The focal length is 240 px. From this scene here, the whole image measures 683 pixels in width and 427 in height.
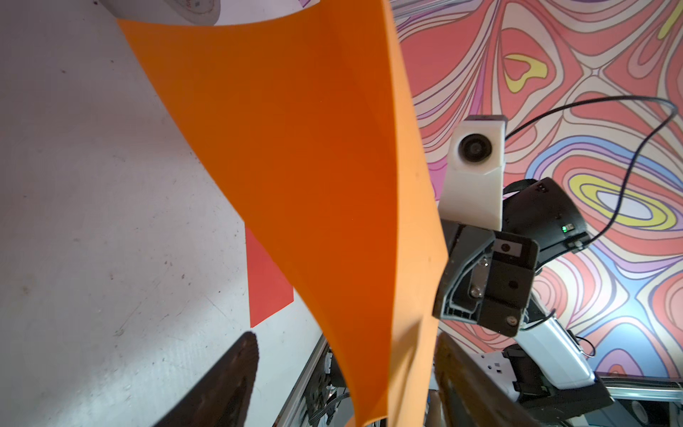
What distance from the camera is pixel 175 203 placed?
0.694 ft

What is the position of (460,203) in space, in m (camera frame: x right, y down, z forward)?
(0.099, -0.005, 0.200)

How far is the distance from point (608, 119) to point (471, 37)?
0.38 meters

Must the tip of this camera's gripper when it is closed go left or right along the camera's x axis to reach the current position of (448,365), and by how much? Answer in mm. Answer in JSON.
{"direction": "right", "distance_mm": 36}

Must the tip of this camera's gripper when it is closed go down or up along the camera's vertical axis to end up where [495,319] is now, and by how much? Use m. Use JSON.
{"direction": "down", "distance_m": 0.026}

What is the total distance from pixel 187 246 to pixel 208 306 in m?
0.06

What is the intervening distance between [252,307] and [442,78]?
706 millimetres

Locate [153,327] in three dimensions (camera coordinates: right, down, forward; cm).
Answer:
(-14.6, 8.5, 18.4)

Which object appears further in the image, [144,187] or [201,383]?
[144,187]

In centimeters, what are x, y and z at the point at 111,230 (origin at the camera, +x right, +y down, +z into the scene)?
(-15.9, 1.3, 16.4)

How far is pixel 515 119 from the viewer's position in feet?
2.07

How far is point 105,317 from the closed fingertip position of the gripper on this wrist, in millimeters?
168

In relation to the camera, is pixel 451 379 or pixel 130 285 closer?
pixel 451 379

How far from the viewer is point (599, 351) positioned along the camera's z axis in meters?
0.64

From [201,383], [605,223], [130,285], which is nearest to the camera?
[201,383]

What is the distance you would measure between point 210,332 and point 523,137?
2.563ft

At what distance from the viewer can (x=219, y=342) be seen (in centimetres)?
24.2

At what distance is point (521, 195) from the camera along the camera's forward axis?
246mm

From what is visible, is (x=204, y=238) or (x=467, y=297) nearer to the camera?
(x=467, y=297)

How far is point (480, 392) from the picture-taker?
0.213 feet

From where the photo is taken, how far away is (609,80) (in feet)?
1.88

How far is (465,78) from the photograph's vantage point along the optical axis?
0.65m

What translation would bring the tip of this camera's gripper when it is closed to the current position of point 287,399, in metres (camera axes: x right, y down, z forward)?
(-0.083, 0.216, 0.262)

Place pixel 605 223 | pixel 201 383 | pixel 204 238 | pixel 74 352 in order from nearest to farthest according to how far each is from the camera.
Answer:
pixel 201 383, pixel 74 352, pixel 204 238, pixel 605 223

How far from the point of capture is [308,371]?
0.41 m

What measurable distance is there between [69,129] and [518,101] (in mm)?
822

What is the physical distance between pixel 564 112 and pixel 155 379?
35.09 inches
